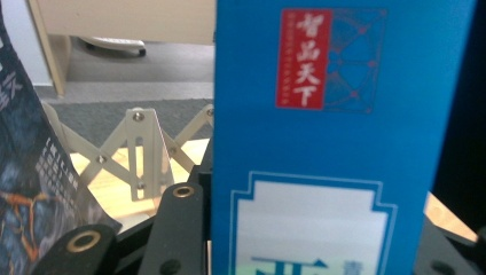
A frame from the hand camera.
<question>Where along the depth axis is the blue book seen at <337, 138>, counting from the camera? A rough figure will do.</question>
<answer>5 cm</answer>
<question>The surface at <58, 78> and the surface at <52, 117>: which of them is farther from the lens?</question>
<answer>The surface at <58, 78></answer>
<question>I'd like the distance from the camera to the surface at <205, 46>. A rough figure will do.</question>
<answer>214 cm</answer>
